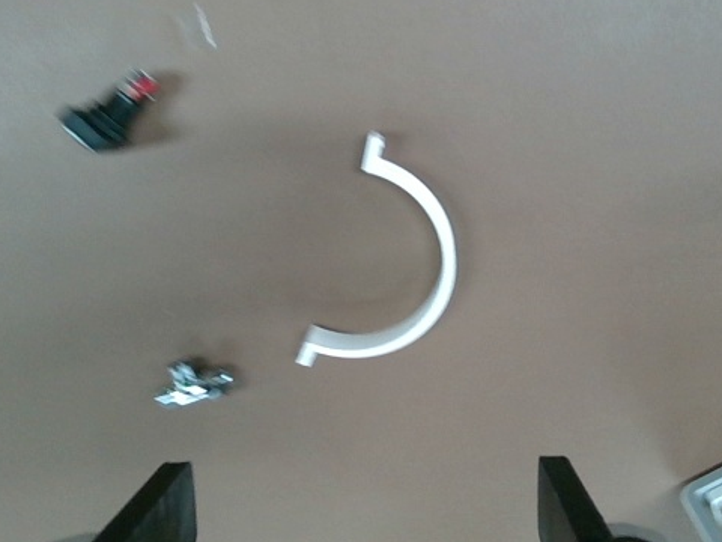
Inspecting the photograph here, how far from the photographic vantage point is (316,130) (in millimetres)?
429

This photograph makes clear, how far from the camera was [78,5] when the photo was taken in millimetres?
416

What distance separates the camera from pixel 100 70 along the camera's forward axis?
431 mm

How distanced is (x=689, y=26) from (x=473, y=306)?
254 mm

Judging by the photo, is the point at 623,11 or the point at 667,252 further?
the point at 667,252

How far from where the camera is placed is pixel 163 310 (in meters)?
0.498

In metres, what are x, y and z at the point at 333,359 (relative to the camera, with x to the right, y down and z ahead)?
(-0.023, 0.074, 0.498)

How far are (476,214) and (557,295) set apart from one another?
95mm

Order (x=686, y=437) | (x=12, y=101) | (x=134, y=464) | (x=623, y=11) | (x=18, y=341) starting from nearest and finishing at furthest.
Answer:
(x=623, y=11) < (x=12, y=101) < (x=686, y=437) < (x=18, y=341) < (x=134, y=464)

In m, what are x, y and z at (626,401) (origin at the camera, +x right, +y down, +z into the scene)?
(0.226, 0.111, 0.483)

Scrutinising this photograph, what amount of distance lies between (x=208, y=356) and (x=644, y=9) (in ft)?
1.406

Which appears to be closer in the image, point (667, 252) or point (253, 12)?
point (253, 12)

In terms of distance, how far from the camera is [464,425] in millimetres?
509

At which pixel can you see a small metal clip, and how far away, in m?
(193, 383), 0.506 m

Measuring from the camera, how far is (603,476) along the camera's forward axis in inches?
20.19

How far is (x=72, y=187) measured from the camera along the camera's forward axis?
467 mm

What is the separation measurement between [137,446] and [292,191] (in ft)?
0.942

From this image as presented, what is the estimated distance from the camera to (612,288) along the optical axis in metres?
0.448
